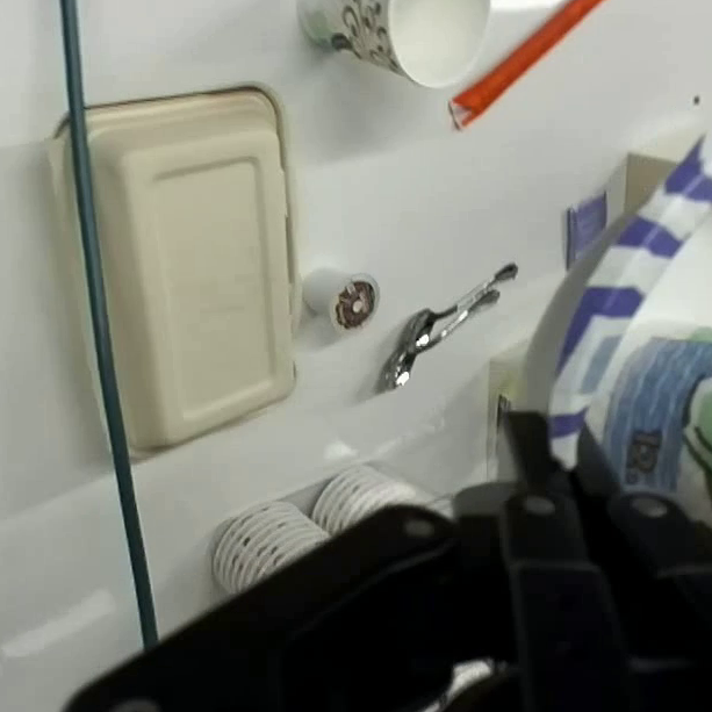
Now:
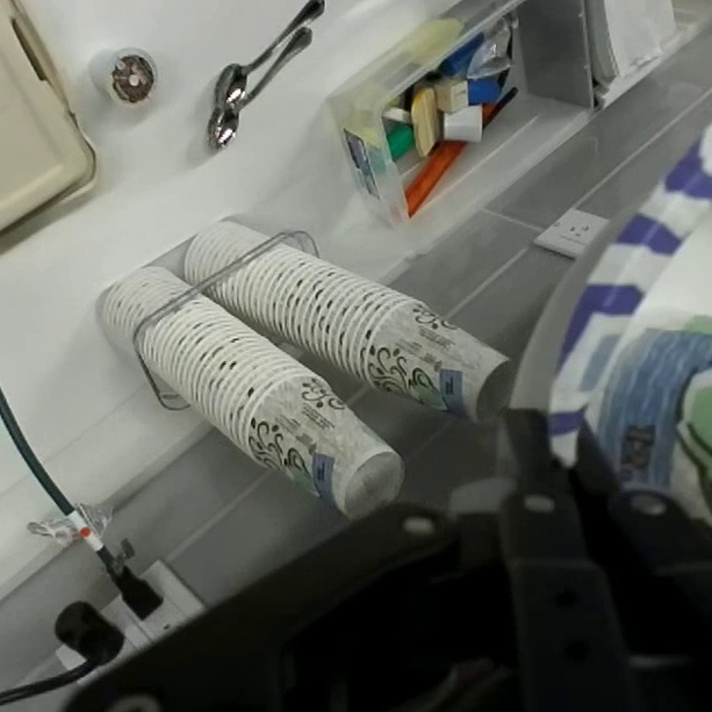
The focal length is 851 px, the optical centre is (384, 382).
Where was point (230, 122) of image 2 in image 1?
[407, 365]
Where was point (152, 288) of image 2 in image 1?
[293, 531]
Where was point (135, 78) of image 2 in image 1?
[359, 304]
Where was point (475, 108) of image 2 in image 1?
hidden
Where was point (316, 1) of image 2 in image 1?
[511, 267]
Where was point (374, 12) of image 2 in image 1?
[553, 288]
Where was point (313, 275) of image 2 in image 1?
hidden
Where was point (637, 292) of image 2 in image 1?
moved
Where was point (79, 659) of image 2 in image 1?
out of view
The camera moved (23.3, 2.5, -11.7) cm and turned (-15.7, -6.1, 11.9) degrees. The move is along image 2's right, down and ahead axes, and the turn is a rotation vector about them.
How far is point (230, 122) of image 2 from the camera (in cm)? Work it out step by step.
In image 1: (407, 365)
Lens distortion: small
Without the rotation = (407, 365) rotated by (15.7, 6.1, -11.9) degrees = (472, 110)
Parallax in x = 472 − 230 = 242 px
Pixels from centre = 472 − 384 = 88 px
Depth = (focal length × move right − pixels from centre × move ahead) / parallax = (851 × 23.3 − 88 × (-11.7)) / 242 = (19828.3 − (-1029.6)) / 242 = 20857.9 / 242 = 86.2 cm
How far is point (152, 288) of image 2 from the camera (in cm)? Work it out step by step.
In image 1: (293, 531)
Lens distortion: small
Without the rotation = (293, 531) rotated by (15.7, 6.1, -11.9) degrees = (392, 303)
Parallax in x = 392 − 152 = 240 px
Pixels from centre = 392 − 384 = 8 px
Depth = (focal length × move right − pixels from centre × move ahead) / parallax = (851 × 23.3 − 8 × (-11.7)) / 240 = (19828.3 − (-93.6)) / 240 = 19921.9 / 240 = 83.0 cm
